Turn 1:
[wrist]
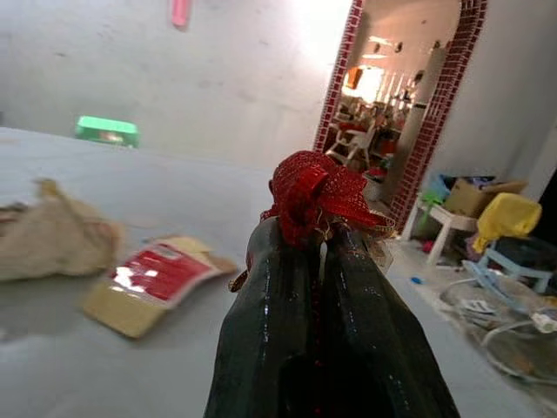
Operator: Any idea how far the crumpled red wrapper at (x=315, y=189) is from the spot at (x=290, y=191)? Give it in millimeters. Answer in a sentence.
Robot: The distance from the crumpled red wrapper at (x=315, y=189) to the spot at (x=290, y=191) is 6mm.
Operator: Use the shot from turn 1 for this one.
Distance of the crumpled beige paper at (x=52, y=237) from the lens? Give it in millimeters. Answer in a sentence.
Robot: The camera is separated from the crumpled beige paper at (x=52, y=237) by 323mm.
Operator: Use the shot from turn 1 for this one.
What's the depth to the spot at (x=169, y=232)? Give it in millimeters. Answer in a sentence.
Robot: The distance between the camera and the spot at (x=169, y=232) comes out to 469mm.
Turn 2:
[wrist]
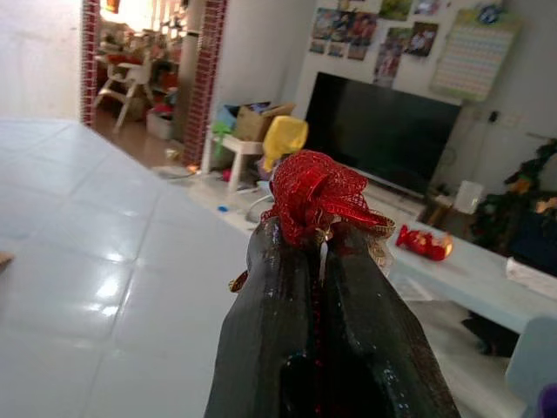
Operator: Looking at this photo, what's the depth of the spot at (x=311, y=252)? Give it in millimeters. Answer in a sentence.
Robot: From where the picture was taken, the spot at (x=311, y=252) is about 83mm away.
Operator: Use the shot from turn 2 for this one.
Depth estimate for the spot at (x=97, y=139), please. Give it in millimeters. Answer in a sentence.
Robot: Seen from the camera, the spot at (x=97, y=139) lies at a depth of 798mm.
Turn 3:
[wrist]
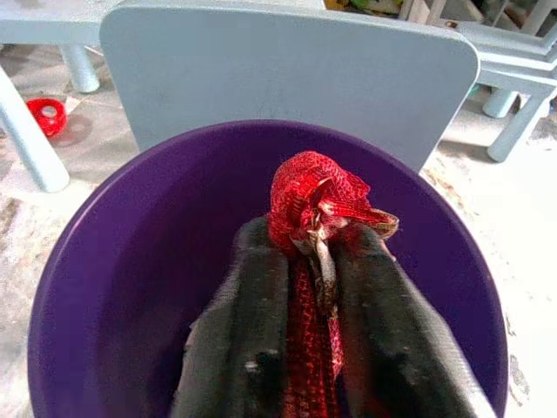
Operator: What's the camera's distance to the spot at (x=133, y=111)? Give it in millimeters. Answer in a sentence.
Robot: The z-distance from the camera to the spot at (x=133, y=111) is 377mm.
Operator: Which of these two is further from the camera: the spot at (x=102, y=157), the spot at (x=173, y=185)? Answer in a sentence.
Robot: Ranking the spot at (x=102, y=157) and the spot at (x=173, y=185) by depth, the farther comes out as the spot at (x=102, y=157).
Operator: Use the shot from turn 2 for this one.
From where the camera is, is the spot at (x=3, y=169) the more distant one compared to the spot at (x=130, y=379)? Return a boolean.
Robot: true
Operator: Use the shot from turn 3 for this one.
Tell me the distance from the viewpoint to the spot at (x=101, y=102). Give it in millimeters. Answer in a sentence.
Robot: The range from the camera to the spot at (x=101, y=102) is 1163mm.
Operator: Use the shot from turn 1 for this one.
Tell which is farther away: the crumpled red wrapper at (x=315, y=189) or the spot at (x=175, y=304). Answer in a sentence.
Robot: Depth comparison of the crumpled red wrapper at (x=315, y=189) and the spot at (x=175, y=304): the farther is the spot at (x=175, y=304).
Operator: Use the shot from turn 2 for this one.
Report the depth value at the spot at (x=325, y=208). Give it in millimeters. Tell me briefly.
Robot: Measured from the camera, the spot at (x=325, y=208) is 89mm away.
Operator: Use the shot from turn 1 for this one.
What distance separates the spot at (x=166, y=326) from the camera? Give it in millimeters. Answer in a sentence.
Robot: The camera sees the spot at (x=166, y=326) at a depth of 311mm.
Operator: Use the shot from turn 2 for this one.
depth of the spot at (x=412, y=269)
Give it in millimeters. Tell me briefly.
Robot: The spot at (x=412, y=269) sits 1106mm from the camera.
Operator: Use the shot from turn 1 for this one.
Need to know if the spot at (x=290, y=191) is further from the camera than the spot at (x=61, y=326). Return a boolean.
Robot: false
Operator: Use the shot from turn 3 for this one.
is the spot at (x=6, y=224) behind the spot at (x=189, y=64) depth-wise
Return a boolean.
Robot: true
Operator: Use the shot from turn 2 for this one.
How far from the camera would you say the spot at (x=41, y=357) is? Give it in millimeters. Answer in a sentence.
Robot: The distance from the camera to the spot at (x=41, y=357) is 266mm.
